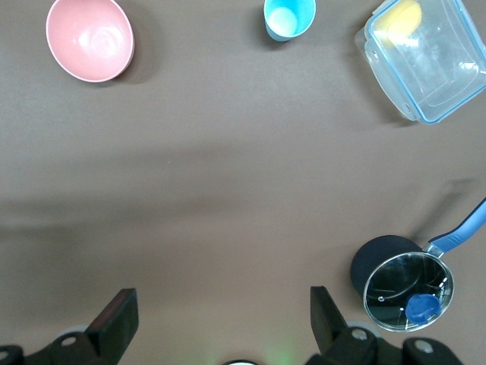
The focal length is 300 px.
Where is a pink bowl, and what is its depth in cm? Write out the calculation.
Pixel: (89, 38)
Endpoints: (47, 41), (134, 41)
Span in the image = 134 − 47 = 87 px
Real span ≈ 13.7 cm
Depth = focal length × real span ÷ span in the image = 300 × 13.7 ÷ 87 = 47.2 cm
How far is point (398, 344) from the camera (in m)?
0.680
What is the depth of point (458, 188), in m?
0.591
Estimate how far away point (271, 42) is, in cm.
51.9
